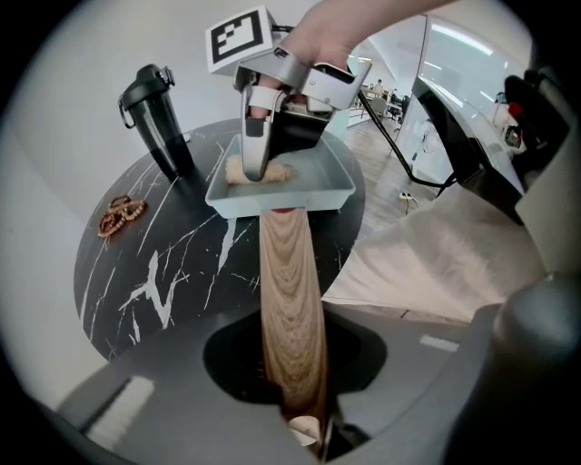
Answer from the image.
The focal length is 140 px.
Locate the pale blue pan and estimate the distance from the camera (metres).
(281, 202), 0.133 metres
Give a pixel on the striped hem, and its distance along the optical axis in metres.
I don't see the striped hem anywhere in the frame.
